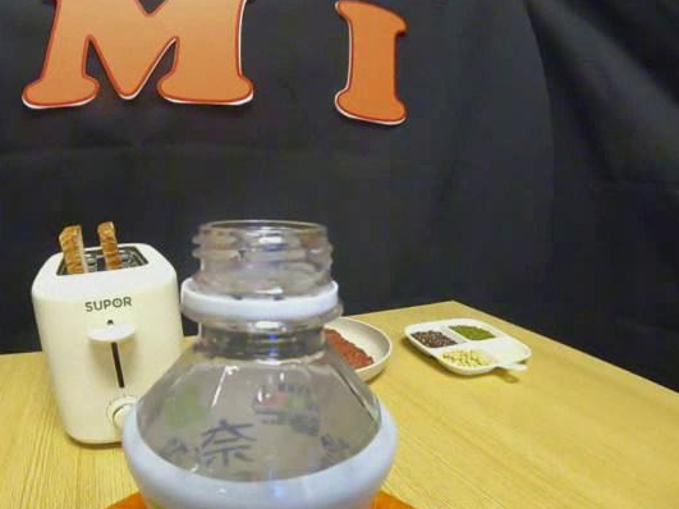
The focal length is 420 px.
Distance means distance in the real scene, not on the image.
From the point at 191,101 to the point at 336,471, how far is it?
0.590 meters

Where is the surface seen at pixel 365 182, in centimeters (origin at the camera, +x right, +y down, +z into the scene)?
(4.6, -14.1, 70.4)

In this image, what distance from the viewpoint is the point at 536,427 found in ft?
1.132

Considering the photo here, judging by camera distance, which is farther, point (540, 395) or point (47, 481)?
point (540, 395)

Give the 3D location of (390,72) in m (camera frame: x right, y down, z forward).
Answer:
(0.108, -0.385, 0.705)

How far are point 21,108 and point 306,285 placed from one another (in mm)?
578

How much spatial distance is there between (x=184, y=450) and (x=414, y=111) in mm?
781

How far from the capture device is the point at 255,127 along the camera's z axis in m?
0.592

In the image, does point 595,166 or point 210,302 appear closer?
point 210,302

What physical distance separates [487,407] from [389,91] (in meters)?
0.605

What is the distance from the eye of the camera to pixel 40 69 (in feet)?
1.365

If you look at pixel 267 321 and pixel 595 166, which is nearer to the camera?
pixel 267 321

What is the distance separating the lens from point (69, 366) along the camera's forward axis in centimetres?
24.0

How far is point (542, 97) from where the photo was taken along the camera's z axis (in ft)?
3.114

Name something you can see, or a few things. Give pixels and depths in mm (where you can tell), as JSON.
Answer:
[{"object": "small red-filled dish", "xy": [359, 347], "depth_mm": 508}, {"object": "clear plastic bottle", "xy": [257, 472]}, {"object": "cream toaster", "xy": [104, 344], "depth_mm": 247}, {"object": "divided white tray", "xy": [467, 347], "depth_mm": 519}, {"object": "wooden table", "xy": [579, 472], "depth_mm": 269}]

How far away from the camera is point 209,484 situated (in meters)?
0.063

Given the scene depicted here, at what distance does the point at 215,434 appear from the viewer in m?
0.071

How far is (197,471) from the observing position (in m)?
0.065
